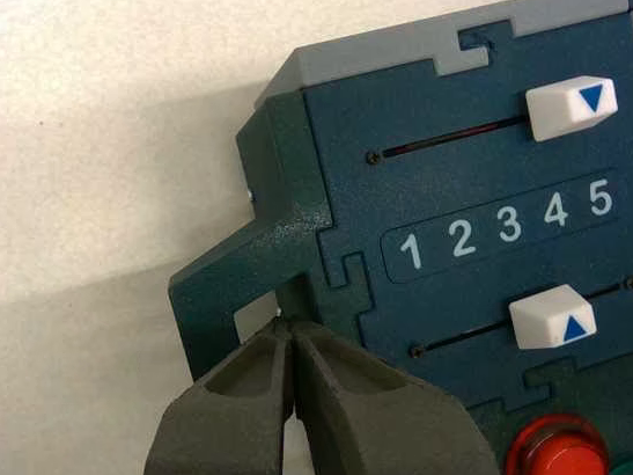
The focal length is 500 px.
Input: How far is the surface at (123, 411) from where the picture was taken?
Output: About 19.6 centimeters
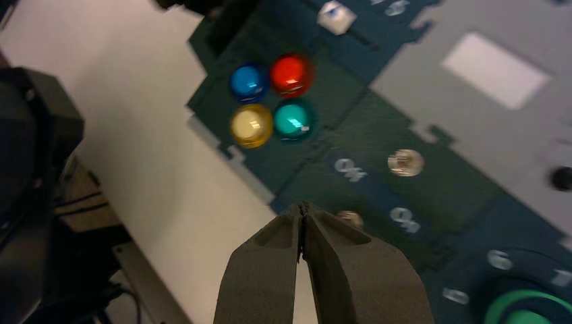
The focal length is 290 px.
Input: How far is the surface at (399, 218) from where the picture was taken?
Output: About 18.0 centimeters
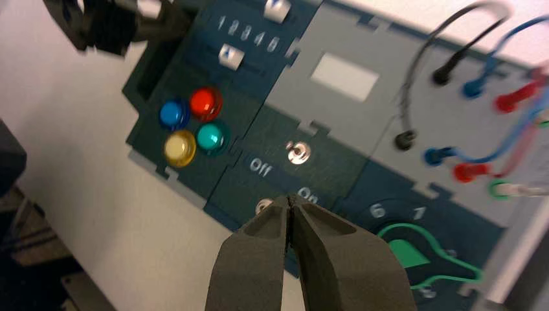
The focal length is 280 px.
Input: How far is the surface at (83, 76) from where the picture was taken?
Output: About 40.6 centimeters
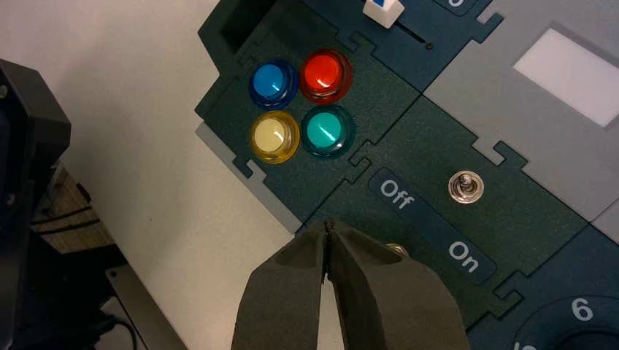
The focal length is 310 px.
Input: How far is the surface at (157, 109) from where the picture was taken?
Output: About 32.2 centimeters
